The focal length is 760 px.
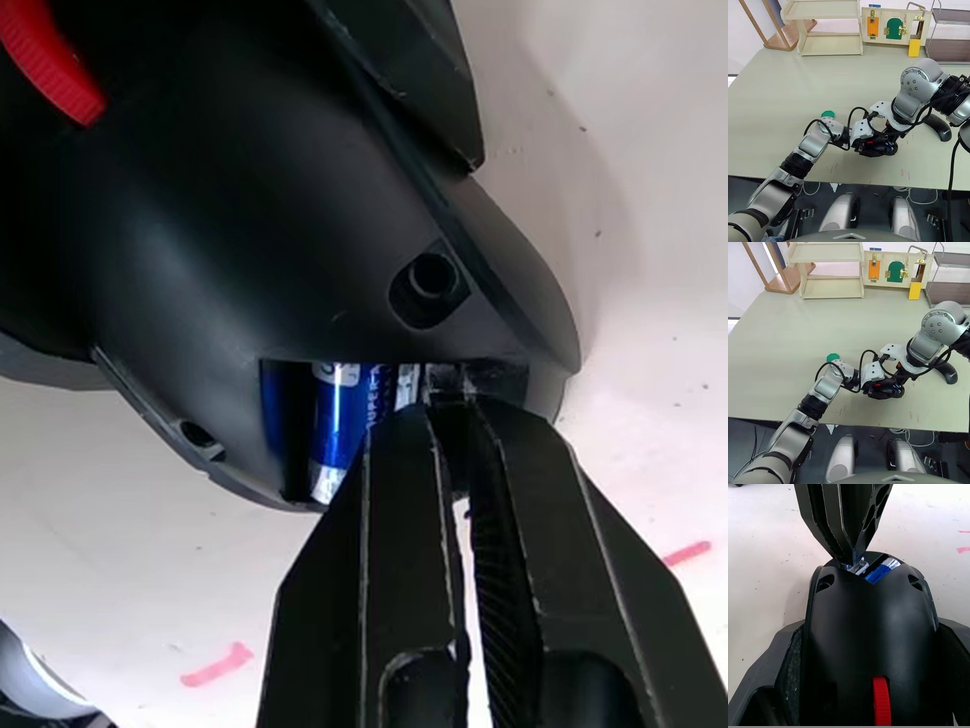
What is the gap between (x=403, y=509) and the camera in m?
0.07

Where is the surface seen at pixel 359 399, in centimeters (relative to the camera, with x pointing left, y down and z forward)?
(0.1, 0.5, 11.5)

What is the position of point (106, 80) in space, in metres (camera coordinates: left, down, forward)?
(0.032, -0.035, 0.094)

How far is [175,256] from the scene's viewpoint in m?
0.10

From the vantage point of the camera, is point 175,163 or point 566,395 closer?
point 175,163

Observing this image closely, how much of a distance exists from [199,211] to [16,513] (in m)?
0.11

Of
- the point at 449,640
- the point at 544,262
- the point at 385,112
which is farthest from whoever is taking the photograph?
the point at 544,262

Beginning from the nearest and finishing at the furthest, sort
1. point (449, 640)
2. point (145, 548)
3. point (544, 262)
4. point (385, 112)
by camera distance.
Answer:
point (449, 640) < point (385, 112) < point (544, 262) < point (145, 548)

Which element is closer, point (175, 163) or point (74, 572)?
point (175, 163)

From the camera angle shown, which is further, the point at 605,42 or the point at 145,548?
the point at 145,548

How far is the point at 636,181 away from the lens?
0.383 ft

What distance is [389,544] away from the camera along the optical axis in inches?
2.70

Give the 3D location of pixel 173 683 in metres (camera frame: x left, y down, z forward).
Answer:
(0.047, 0.080, 0.189)

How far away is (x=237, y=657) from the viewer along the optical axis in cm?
18.2

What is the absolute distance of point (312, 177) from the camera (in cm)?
9.3

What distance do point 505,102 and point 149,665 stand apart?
0.15 metres

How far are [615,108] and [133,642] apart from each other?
0.516ft

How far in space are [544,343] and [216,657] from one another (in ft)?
0.40

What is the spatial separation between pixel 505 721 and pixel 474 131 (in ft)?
0.24

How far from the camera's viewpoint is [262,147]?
93 millimetres

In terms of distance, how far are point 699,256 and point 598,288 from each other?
0.02m

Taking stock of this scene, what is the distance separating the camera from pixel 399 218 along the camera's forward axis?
9.5 cm

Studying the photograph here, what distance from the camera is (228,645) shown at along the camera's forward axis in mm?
180
